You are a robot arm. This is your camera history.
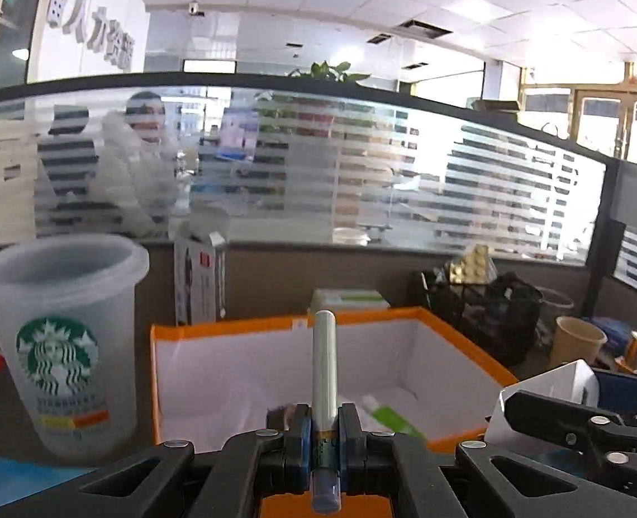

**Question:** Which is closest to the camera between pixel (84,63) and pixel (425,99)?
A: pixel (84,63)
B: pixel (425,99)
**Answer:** B: pixel (425,99)

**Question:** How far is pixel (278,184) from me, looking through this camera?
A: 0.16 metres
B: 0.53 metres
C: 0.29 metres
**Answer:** B: 0.53 metres

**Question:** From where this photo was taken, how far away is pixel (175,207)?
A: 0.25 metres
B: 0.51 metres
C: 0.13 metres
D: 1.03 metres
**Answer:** B: 0.51 metres

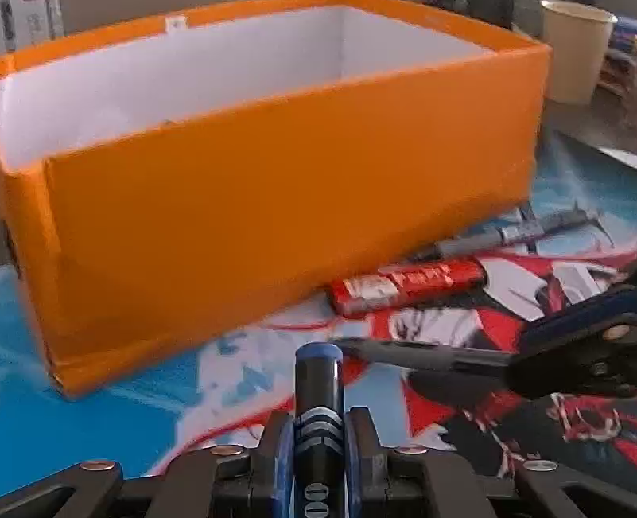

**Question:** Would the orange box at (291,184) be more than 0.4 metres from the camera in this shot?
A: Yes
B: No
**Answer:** B: No

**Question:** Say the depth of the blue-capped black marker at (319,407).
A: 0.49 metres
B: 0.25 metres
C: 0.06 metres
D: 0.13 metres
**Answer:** D: 0.13 metres

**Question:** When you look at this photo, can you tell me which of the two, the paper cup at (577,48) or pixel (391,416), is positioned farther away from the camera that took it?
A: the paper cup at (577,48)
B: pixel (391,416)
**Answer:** A: the paper cup at (577,48)

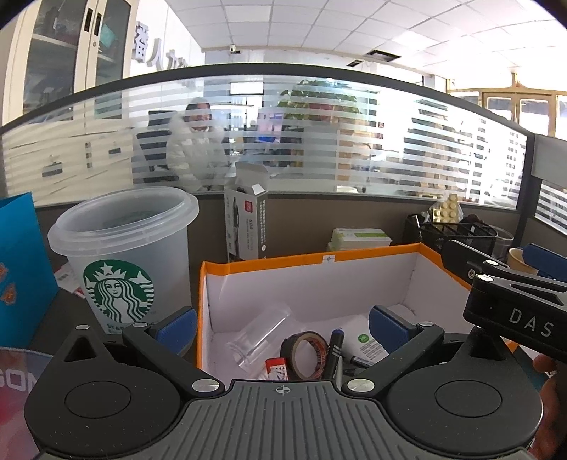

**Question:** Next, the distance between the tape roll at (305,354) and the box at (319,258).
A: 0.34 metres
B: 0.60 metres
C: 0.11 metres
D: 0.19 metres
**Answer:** C: 0.11 metres

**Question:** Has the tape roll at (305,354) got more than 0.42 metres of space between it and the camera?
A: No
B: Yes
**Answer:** A: No

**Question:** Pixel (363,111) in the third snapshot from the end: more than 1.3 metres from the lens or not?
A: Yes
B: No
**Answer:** B: No

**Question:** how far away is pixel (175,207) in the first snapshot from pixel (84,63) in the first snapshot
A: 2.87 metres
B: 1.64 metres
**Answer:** A: 2.87 metres

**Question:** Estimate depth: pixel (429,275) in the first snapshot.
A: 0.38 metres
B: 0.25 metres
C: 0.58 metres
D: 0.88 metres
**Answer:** C: 0.58 metres

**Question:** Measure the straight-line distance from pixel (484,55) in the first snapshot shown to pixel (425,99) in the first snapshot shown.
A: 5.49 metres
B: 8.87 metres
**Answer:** A: 5.49 metres

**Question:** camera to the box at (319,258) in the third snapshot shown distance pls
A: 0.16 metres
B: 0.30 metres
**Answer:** B: 0.30 metres

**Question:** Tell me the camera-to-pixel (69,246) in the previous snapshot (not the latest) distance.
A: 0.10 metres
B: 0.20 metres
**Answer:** B: 0.20 metres

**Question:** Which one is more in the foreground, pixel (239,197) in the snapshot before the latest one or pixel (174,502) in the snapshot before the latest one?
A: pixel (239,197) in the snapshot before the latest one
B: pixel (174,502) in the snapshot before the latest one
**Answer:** B: pixel (174,502) in the snapshot before the latest one

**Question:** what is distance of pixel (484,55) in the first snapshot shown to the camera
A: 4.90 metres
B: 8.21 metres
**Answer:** A: 4.90 metres

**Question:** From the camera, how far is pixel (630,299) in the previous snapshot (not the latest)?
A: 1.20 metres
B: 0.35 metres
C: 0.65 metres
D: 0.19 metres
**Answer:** D: 0.19 metres

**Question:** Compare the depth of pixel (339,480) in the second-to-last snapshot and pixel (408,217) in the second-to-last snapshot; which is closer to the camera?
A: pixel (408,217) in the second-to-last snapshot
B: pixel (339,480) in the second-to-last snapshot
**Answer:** B: pixel (339,480) in the second-to-last snapshot

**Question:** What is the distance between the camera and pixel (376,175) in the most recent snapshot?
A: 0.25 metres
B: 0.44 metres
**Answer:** B: 0.44 metres

